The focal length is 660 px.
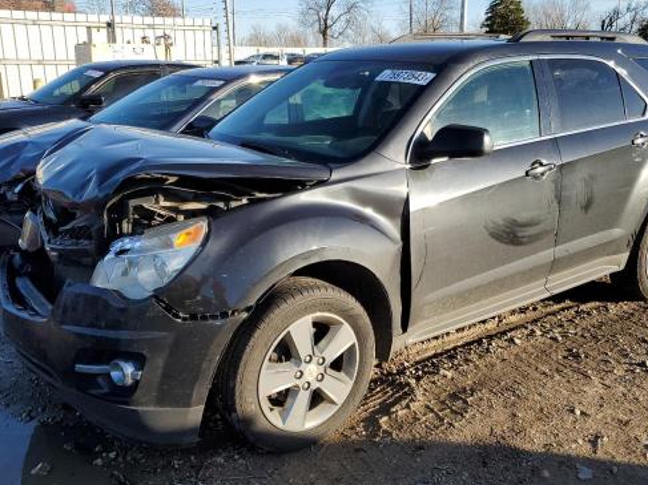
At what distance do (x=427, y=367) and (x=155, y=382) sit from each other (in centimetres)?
176

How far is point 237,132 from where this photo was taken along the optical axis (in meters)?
3.98

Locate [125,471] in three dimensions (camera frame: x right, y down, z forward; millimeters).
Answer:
(-875, 1011, 2920)

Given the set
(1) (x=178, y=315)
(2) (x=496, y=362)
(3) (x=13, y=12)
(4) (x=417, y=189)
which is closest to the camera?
(1) (x=178, y=315)

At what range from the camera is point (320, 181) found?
2980 mm

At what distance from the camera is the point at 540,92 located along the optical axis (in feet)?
12.6

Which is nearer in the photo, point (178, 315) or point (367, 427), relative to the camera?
point (178, 315)

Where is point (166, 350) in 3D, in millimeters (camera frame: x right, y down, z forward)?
(-612, 421, 2583)

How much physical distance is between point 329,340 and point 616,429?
148 cm

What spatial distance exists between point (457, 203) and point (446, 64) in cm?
77

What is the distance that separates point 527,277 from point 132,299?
7.52ft

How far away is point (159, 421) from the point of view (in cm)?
265

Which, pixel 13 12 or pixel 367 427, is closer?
pixel 367 427

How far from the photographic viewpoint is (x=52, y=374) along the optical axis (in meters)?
2.78

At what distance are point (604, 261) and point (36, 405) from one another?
351 cm

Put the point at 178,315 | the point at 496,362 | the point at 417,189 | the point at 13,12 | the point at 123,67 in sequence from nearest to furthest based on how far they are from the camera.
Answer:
1. the point at 178,315
2. the point at 417,189
3. the point at 496,362
4. the point at 123,67
5. the point at 13,12

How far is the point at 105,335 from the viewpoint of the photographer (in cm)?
257

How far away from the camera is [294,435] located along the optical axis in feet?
9.70

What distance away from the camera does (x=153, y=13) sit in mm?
66273

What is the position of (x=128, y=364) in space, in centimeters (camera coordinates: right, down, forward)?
(-76, 48, 258)

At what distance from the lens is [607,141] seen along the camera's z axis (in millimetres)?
4032

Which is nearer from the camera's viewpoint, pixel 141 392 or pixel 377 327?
pixel 141 392

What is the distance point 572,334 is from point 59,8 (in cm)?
6439
